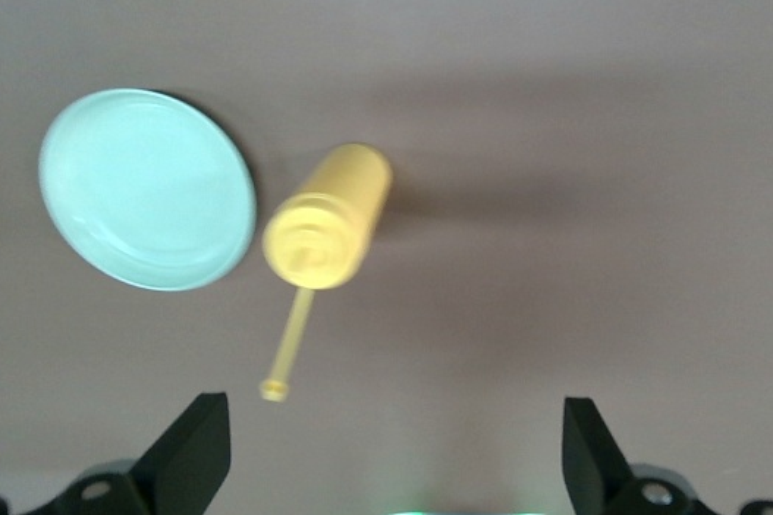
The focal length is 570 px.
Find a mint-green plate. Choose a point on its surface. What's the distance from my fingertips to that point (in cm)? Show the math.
Where the fingertips would meet: pixel (401, 408), depth ≈ 16.4 cm
Mint-green plate: pixel (147, 185), depth ≈ 54.5 cm
Forward = object depth - fingertip depth = 54.5 - 16.4 = 38.1 cm
Right of the fingertips ≈ -27.1 cm
Down from the fingertips ≈ -7.6 cm
Distance = sqrt(forward^2 + right^2 + down^2) = sqrt(38.1^2 + (-27.1)^2 + (-7.6)^2) = 47.4 cm
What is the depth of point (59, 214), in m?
0.541
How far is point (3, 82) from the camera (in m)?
0.522
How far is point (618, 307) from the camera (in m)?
0.570
